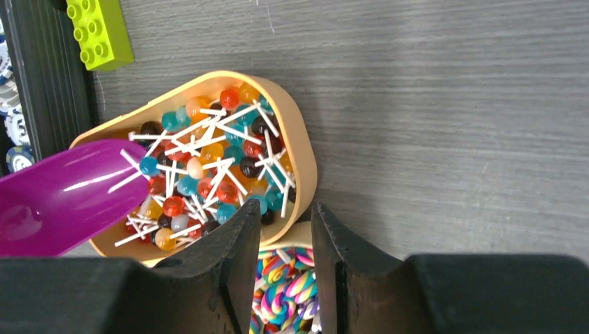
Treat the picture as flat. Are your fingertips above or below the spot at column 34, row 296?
Above

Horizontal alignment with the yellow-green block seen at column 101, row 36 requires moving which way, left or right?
Left

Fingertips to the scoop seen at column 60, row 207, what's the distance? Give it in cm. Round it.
15 centimeters

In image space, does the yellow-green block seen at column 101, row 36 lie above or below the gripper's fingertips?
Above

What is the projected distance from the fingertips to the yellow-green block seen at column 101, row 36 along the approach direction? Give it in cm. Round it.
13 centimeters

